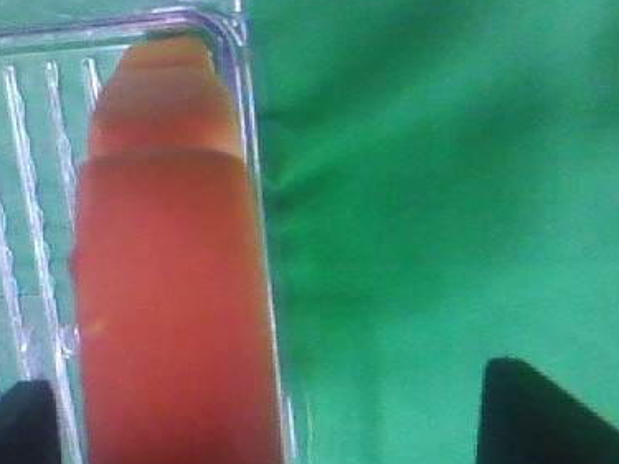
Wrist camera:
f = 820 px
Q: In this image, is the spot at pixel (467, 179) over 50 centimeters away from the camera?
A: No.
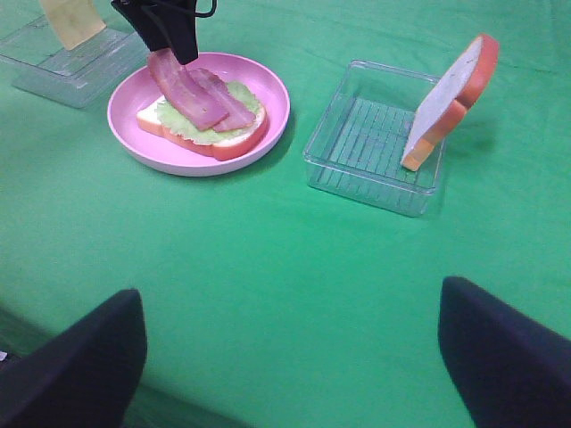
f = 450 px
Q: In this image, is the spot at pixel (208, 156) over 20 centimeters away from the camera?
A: Yes.
